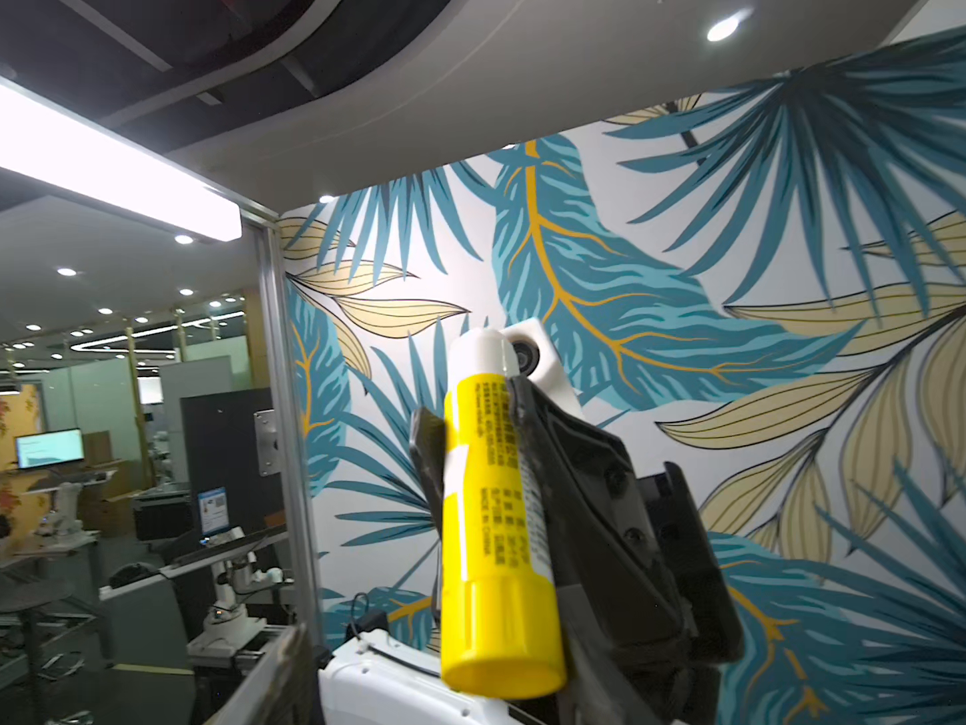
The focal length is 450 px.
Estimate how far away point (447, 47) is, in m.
1.987
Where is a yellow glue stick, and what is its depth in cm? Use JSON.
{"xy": [501, 622], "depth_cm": 8.2}
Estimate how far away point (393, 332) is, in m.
0.668
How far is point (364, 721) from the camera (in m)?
0.309
